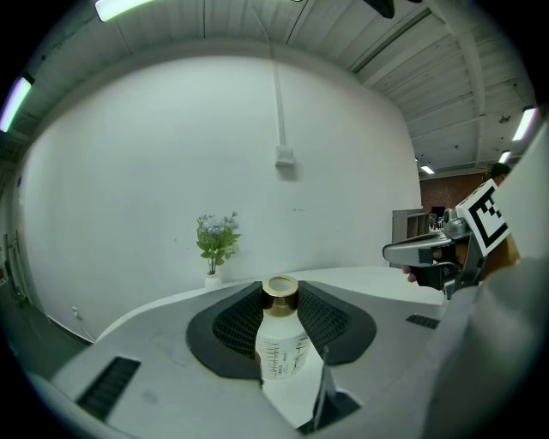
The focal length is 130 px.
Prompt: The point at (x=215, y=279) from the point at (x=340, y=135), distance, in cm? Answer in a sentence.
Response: The segment joining the point at (x=215, y=279) and the point at (x=340, y=135) has a length of 98.4 cm.

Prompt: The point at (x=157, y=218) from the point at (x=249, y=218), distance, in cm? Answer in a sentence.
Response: The segment joining the point at (x=157, y=218) and the point at (x=249, y=218) has a length of 40.9 cm.

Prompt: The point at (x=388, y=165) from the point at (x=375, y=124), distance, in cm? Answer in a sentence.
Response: The segment joining the point at (x=388, y=165) and the point at (x=375, y=124) has a length of 38.2 cm.

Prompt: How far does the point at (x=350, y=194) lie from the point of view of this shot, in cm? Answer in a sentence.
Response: The point at (x=350, y=194) lies at roughly 71.1 cm from the camera.

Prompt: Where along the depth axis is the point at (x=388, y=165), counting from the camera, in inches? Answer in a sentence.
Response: Looking through the camera, the point at (x=388, y=165) is about 32.9 in away.

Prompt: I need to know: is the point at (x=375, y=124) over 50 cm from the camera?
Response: yes

